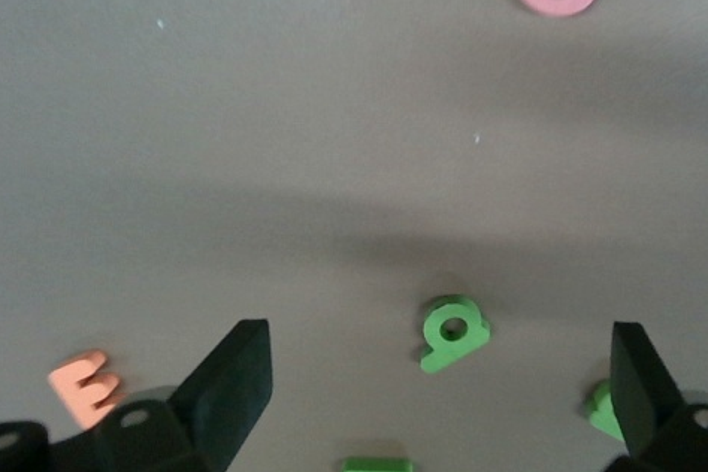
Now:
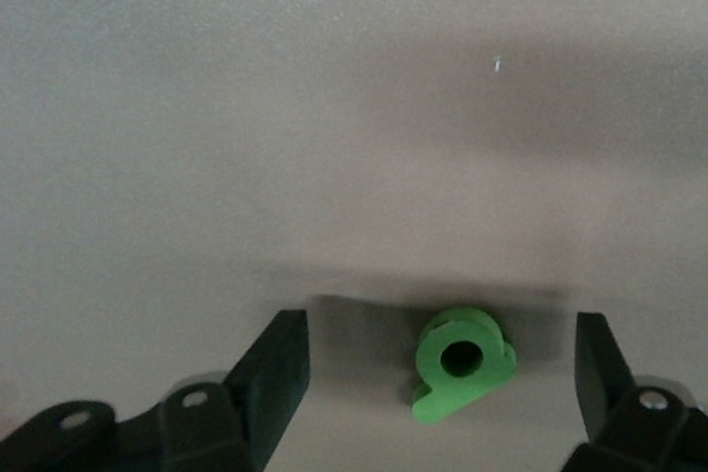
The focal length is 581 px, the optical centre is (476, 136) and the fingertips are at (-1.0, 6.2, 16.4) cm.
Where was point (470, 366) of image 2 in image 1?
[459, 334]
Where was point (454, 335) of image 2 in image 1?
[449, 313]
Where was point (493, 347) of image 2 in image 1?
[475, 321]
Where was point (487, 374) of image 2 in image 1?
[471, 339]
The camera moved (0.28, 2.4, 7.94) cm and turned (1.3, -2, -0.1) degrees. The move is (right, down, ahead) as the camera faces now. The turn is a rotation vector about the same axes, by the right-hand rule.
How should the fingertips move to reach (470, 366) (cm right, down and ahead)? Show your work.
In image 1: (459, 334)
Lens distortion: small, but the parallax is too slight for a reliable depth
Depth by eye ≈ 16.1 cm
Right of the camera = (x − centre x) × depth / focal length = (470 − 476) × 16.1 / 581 = -0.2 cm
Down from the camera = (y − centre y) × depth / focal length = (366 − 136) × 16.1 / 581 = 6.4 cm
From the fingertips = (right, down, depth) − fingertips = (-0.2, 6.4, 16.1) − (-1.0, 6.2, 16.4) = (0.8, 0.2, -0.3) cm
If I closed now, would that point be between the fingertips? yes
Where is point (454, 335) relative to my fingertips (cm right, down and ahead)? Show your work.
In image 1: (449, 313)
Lens distortion: small
With the camera's turn undone = (449, 313) rotated by (-1.3, 2, 0.1) degrees = (469, 327)
Parallax in x = 469 − 454 = 15 px
Pixels from centre = 469 − 476 = -7 px
Depth = (focal length × move right − pixels from centre × move ahead) / parallax = (581 × 0.28 − (-7) × 7.94) / 15 = (162.68 − (-55.58)) / 15 = 218.26 / 15 = 14.6 cm
Right of the camera = (x − centre x) × depth / focal length = (454 − 476) × 14.6 / 581 = -0.6 cm
Down from the camera = (y − centre y) × depth / focal length = (335 − 136) × 14.6 / 581 = 5.0 cm
From the fingertips = (right, down, depth) − fingertips = (-0.6, 5.0, 14.6) − (-1.0, 6.2, 16.4) = (0.4, -1.2, -1.8) cm
If I closed now, would that point be between the fingertips? maybe
